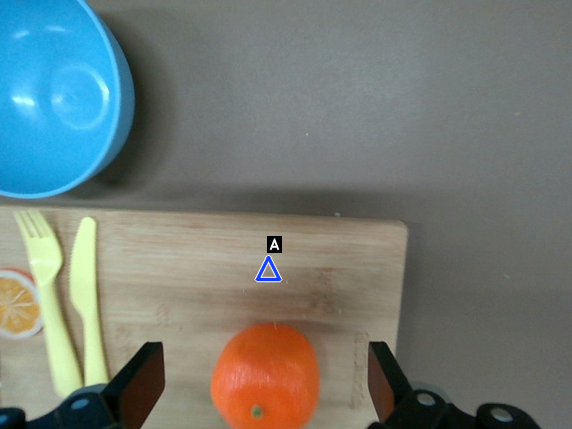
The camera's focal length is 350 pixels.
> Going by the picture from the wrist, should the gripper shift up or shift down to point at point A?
up
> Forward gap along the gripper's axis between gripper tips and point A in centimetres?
9.4 cm
